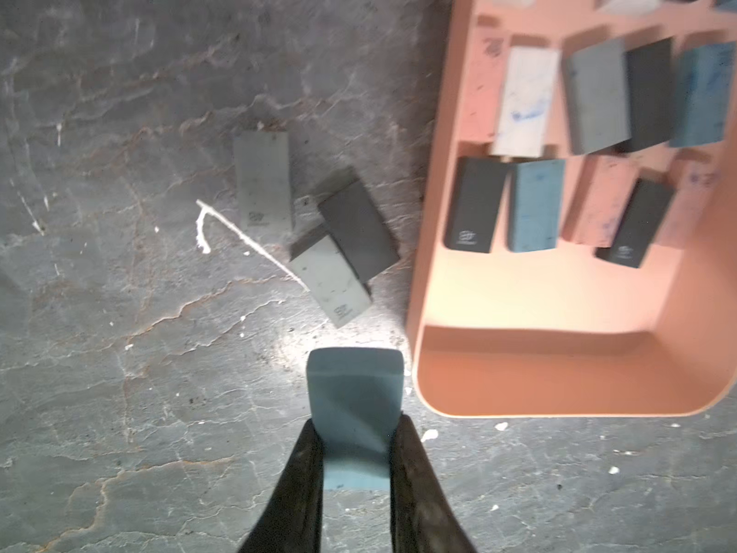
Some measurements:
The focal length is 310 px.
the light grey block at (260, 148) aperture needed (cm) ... 2.4
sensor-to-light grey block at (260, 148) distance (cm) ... 14.0
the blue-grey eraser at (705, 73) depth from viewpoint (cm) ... 14.9
